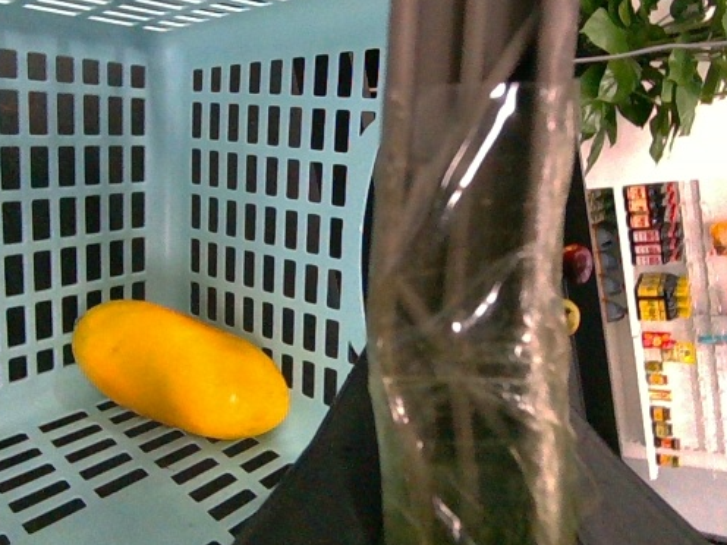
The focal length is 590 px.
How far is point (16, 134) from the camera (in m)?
0.294
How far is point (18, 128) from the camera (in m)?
0.294
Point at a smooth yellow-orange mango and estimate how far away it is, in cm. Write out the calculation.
Location: (178, 366)
Opposite edges: (75, 328), (286, 415)
Span in the image = √((286 − 75)² + (415 − 328)²) = 228 px
Physical span ≈ 12.4 cm
Distance from the camera = focal length × physical span / span in the image = 590 × 12.4 / 228 = 32.1 cm
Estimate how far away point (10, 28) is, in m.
0.278
